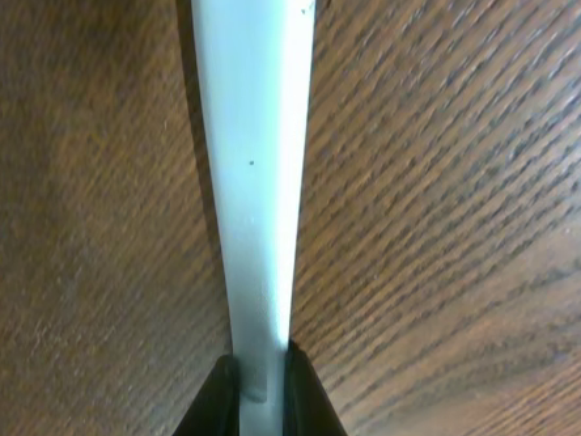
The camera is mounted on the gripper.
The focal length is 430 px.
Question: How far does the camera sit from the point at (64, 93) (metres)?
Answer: That's 0.083 m.

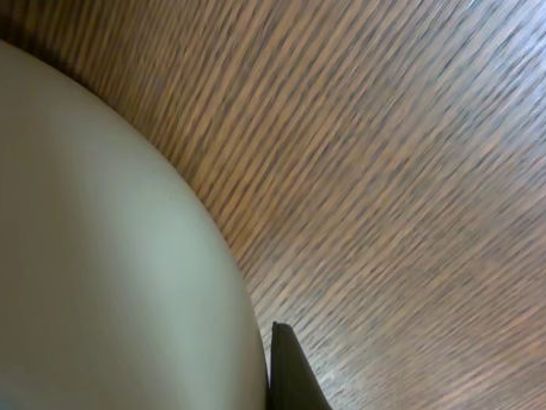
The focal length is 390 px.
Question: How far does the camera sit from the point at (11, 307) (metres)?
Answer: That's 0.047 m.

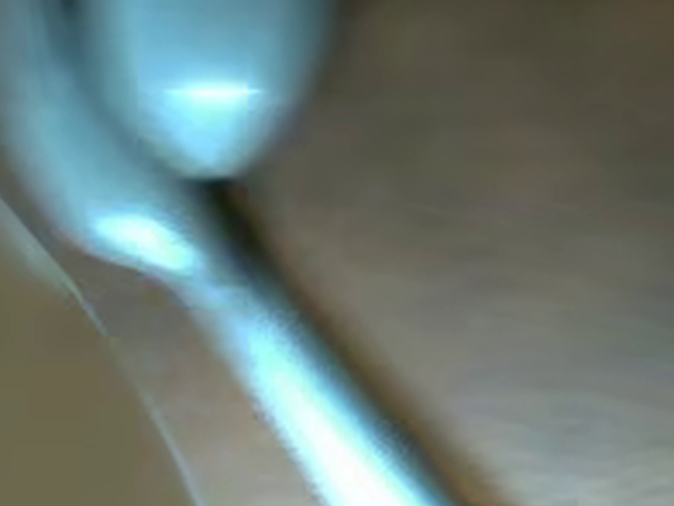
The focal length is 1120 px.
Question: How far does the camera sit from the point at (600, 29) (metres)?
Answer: That's 0.121 m.

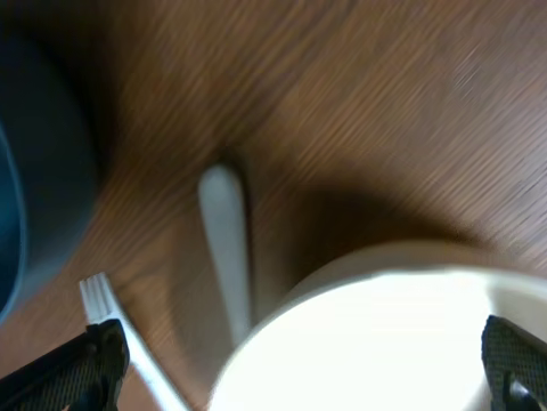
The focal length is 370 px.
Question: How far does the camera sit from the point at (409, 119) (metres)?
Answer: That's 0.156 m.

